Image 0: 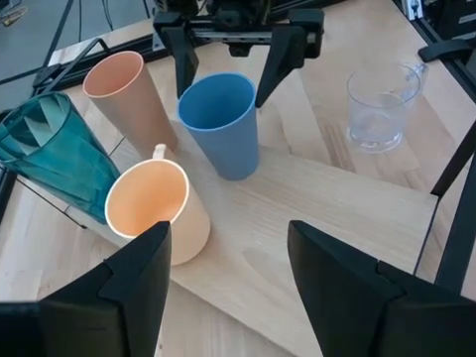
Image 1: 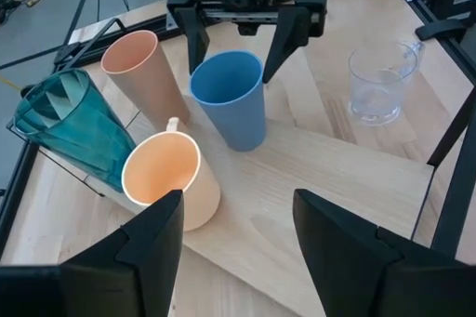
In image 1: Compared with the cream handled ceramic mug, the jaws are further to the right in the image.
